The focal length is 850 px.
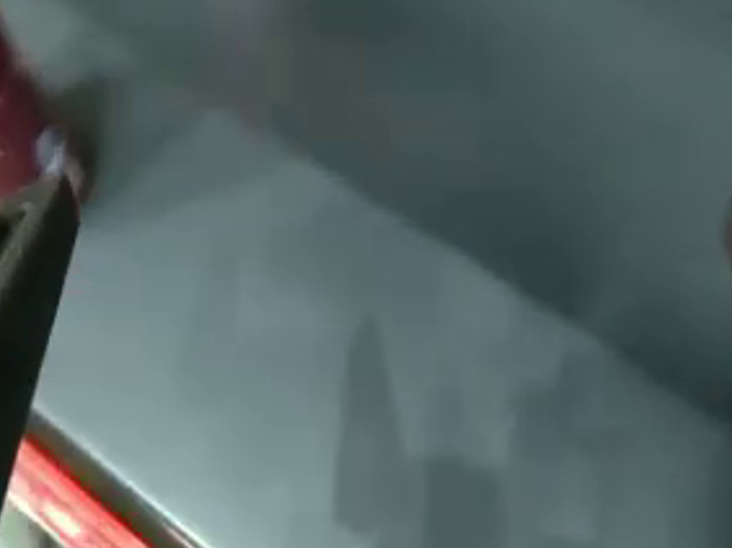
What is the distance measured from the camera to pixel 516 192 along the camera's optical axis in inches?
13.39

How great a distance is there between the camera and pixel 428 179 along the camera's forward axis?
344mm

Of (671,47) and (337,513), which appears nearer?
(337,513)

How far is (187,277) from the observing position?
1.076 ft

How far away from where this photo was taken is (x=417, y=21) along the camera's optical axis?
1.215ft

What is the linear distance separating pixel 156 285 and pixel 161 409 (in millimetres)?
50

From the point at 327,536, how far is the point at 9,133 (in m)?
0.170

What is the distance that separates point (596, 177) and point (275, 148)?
131mm

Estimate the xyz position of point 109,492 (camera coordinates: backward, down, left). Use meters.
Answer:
(-0.292, 0.075, 0.088)

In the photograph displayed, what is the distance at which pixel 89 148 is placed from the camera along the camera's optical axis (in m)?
0.350

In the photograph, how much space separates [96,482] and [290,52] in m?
0.194

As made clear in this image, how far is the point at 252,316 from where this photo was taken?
0.321m

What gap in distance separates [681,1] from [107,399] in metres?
0.293

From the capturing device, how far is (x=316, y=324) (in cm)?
32.0

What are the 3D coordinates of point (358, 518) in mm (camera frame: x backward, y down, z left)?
(-290, 82, 3)

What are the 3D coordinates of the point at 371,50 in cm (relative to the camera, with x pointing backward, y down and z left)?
(-36.5, -9.8, -0.2)

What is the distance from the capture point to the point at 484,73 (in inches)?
14.15

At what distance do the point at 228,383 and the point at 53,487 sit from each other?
70mm

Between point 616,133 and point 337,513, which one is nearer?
point 337,513

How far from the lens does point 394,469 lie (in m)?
0.297
